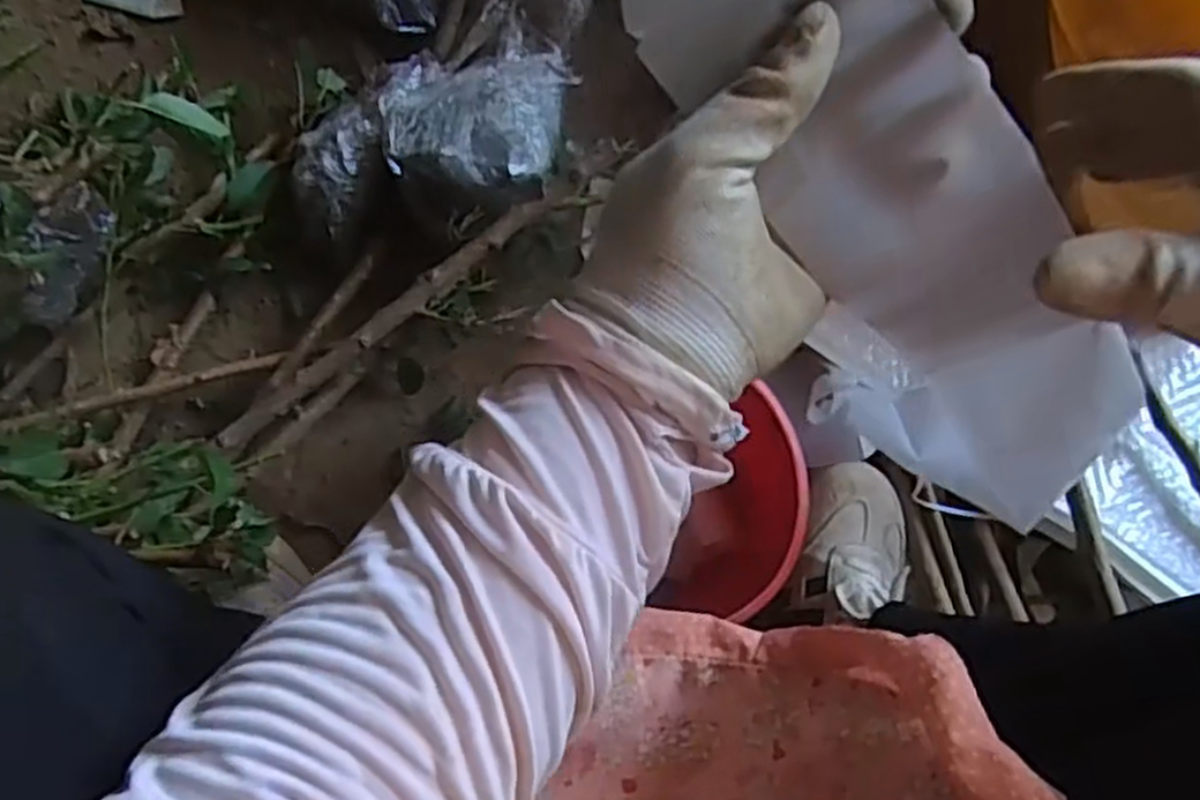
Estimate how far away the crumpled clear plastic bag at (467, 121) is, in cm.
60.5
